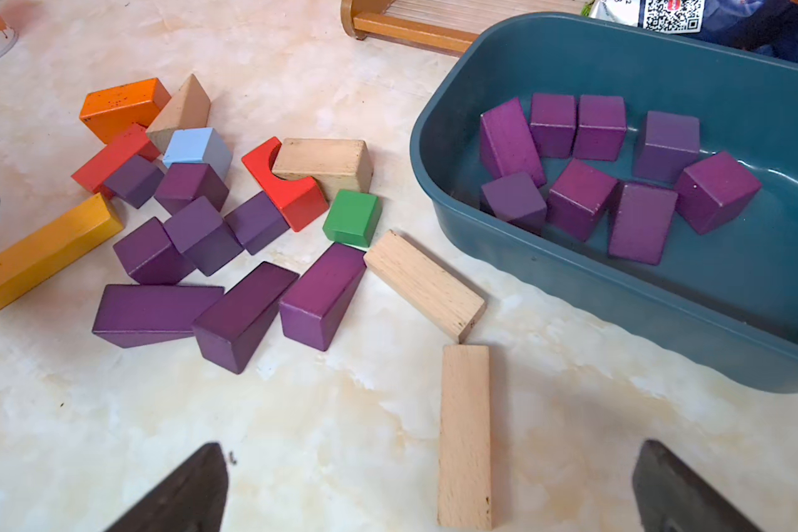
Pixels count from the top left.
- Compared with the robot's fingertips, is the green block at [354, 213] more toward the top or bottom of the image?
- The green block at [354, 213] is closer to the top edge than the robot's fingertips.
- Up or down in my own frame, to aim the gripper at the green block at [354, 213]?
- In the gripper frame, the vertical direction toward the green block at [354, 213] is down.
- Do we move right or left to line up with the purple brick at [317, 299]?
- Easy: left.
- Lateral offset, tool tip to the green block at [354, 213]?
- Roughly 4.9 cm to the left for the green block at [354, 213].
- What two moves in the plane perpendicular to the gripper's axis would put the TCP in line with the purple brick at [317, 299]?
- To center the purple brick at [317, 299] on the tool axis, the gripper moves 6.4 cm to the left and 5.3 cm down.
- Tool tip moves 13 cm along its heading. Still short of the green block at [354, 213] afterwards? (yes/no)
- Yes
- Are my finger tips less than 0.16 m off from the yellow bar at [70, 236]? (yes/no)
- No
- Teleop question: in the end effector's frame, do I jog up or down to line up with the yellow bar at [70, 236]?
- For pointing at the yellow bar at [70, 236], the required vertical shift in the gripper frame is down.
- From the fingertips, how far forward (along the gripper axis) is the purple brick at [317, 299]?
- Looks like 13.4 cm.
